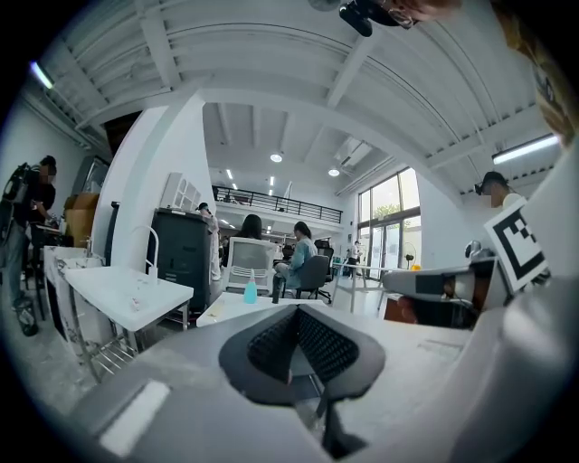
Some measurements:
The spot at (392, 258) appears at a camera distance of 13.4 feet.
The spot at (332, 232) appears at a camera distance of 22.3 feet.
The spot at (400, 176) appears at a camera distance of 13.3 feet.
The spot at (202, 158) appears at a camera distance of 9.4 feet.
